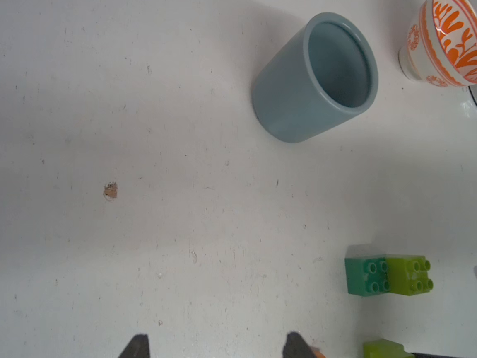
Operator: If the lime green brick near (x=409, y=282) were shoved straight toward the grey-blue round cup, which way would it slide in the camera's view, left or right?
Robot: Left
Operator: If the grey-blue round cup were in the middle of the frame, which direction, left or right, would the camera turn to put the lime green brick near (x=409, y=282) there instead?
Robot: Right
